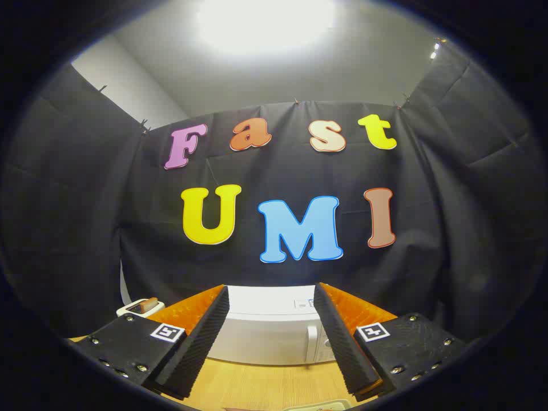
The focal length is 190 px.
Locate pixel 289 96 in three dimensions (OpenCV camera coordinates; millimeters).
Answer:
(192, -1602, 1998)

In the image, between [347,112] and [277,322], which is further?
[347,112]

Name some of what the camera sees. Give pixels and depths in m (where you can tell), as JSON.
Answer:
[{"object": "wooden table", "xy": [269, 382]}, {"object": "small white tray", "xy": [139, 307], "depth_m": 0.403}, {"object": "white microwave", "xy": [269, 334], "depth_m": 0.336}]

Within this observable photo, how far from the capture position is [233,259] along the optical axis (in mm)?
747

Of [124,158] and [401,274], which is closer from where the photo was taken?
[401,274]

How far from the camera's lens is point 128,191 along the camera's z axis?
853 mm

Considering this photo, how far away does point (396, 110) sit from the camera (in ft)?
3.026

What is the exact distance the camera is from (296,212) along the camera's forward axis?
770 mm

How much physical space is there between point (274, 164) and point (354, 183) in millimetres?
382

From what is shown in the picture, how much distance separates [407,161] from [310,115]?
62.4 centimetres

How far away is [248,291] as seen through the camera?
1.955ft

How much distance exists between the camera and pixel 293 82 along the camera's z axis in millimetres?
1779

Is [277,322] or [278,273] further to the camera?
[278,273]

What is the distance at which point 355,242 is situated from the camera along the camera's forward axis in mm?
723

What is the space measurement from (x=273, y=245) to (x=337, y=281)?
1.070 feet

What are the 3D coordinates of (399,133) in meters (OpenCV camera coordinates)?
(0.754, -0.511, 0.864)

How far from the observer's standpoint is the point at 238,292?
57.8 cm

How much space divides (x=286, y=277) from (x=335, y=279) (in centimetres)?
20.8
